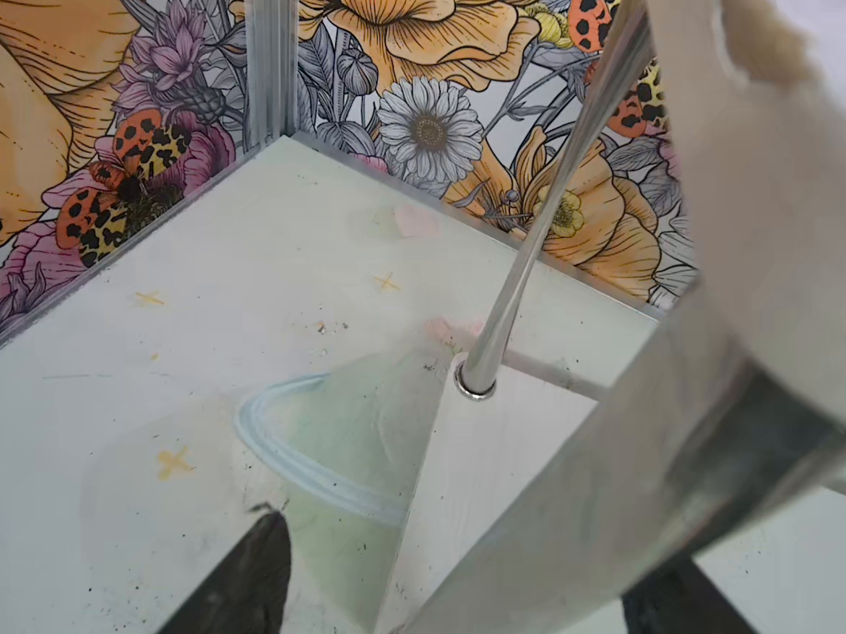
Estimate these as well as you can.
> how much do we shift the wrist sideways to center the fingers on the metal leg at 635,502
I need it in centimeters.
Estimate: 2.5 cm right.
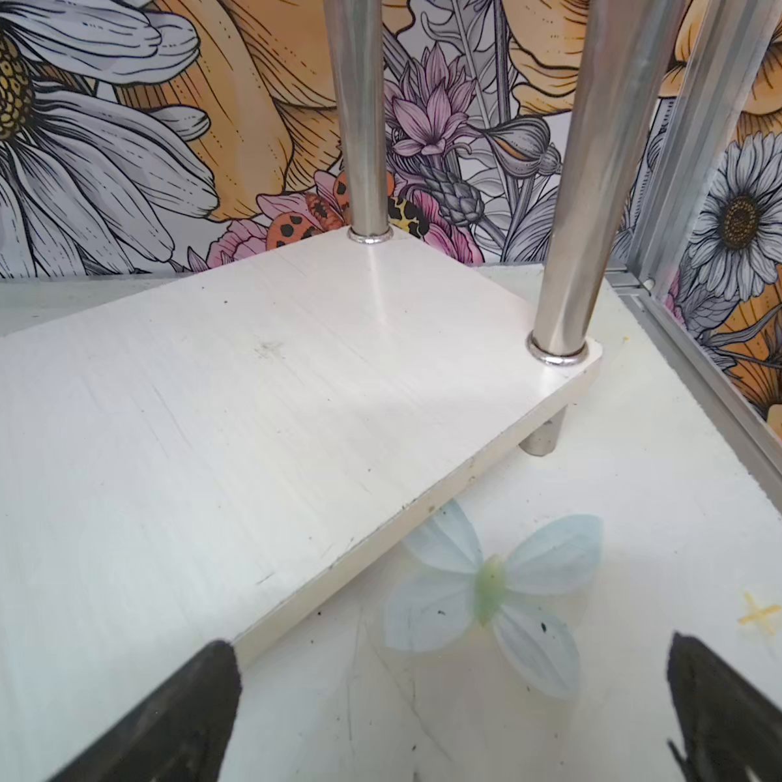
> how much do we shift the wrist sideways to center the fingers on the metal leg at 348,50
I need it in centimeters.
Estimate: 5.1 cm left.
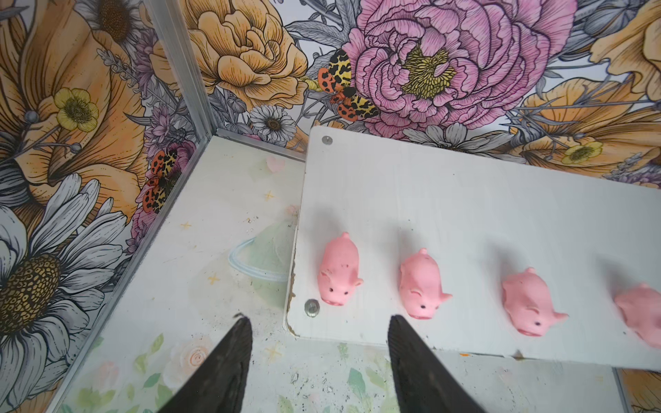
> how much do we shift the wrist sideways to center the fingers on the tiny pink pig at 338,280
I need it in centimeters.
Estimate: 1.3 cm right.
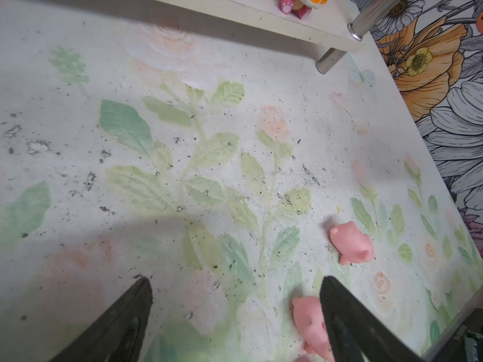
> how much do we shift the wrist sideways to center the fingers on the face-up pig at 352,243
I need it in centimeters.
Estimate: 12.0 cm right.
